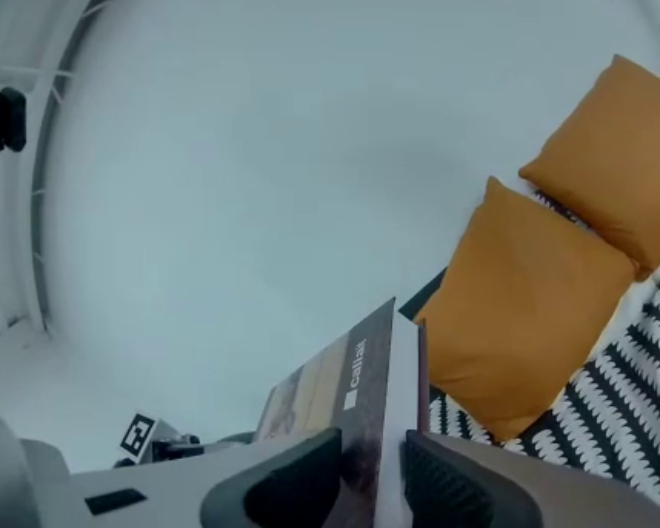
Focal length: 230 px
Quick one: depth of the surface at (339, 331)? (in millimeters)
Roughly 756 mm.
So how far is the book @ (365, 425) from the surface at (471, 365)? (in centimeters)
Somewhere around 40.6 cm.
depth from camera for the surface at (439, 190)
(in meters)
Around 0.563 m.
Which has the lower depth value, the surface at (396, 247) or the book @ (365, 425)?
The book @ (365, 425) is in front.
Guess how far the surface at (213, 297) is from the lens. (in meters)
The depth is 0.848 m.
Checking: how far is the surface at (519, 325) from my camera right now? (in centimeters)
33.5 cm or so.
